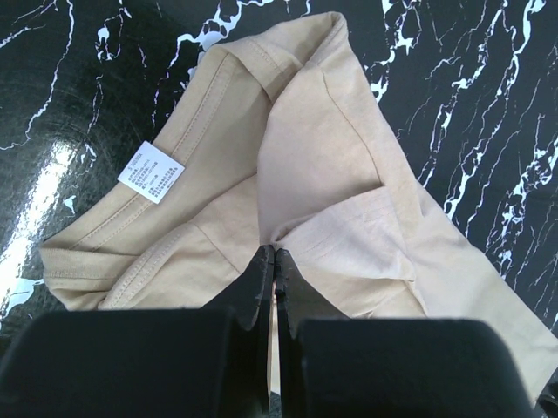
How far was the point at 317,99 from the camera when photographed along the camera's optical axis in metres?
0.246

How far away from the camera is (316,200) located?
253mm

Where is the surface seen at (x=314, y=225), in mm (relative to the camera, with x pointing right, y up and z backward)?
(25, -10, -248)

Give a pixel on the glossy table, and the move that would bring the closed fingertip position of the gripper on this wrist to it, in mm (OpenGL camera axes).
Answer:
(46, 196), offset (-141, 29, -57)

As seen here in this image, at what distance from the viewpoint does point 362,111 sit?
26.2 centimetres

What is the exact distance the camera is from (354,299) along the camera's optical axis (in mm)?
318

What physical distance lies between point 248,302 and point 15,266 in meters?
0.197

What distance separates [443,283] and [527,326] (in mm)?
202

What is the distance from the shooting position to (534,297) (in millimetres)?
465

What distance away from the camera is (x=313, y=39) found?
0.803ft

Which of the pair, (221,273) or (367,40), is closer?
(221,273)

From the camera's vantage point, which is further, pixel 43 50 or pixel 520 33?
pixel 520 33

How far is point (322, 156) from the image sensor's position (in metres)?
0.255

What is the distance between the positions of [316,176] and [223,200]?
71mm

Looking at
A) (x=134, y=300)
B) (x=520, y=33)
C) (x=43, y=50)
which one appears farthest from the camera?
(x=520, y=33)

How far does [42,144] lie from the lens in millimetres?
199

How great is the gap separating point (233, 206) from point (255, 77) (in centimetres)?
9.2

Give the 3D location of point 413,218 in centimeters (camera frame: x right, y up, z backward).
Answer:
(12.4, -0.6, -31.6)
